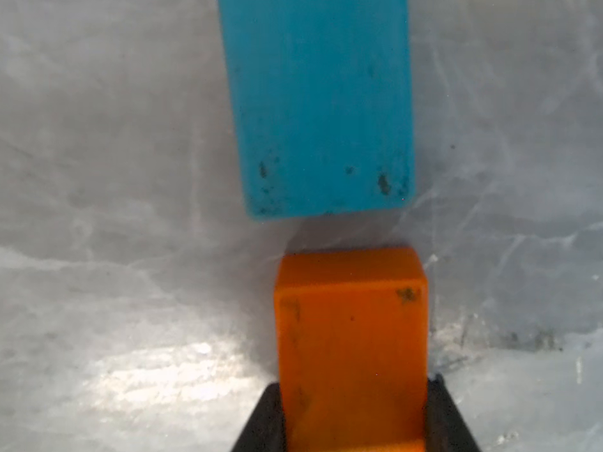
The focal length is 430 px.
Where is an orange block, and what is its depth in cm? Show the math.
Position in the image: (347, 297)
Edges: (283, 400), (425, 400)
Apparent size = 425 - 283 = 142 px
True size: about 2.8 cm
Depth = focal length * true size / apparent size = 430 * 2.8 / 142 = 8.5 cm
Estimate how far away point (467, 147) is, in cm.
8.9
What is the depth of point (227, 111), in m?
0.084
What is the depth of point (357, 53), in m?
0.069
